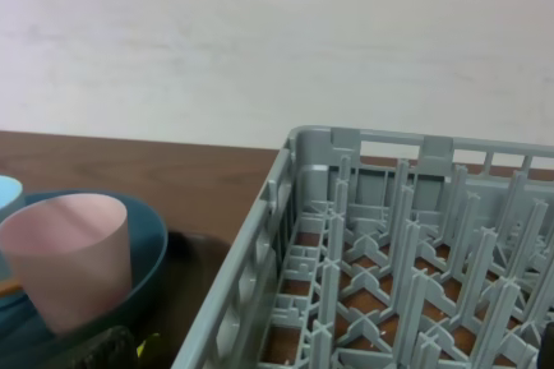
In the camera image, which side of the pink cup, right or left, is the one farther from the gripper? Answer: left
If the pink cup is the target, which direction of camera turn would correct the aim, left or right? Answer: left
If you stood in front of the camera, facing it, which way, right or left, would you turn your head to look straight at the plate seen at (155, 241)? Answer: right
